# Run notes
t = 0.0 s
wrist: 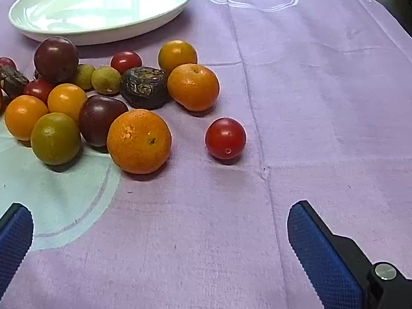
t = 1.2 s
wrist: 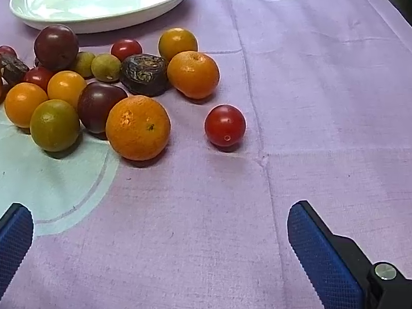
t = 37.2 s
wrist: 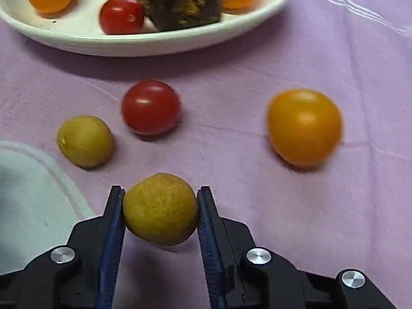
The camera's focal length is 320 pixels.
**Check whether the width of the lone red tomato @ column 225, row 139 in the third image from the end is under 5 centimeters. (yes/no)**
yes

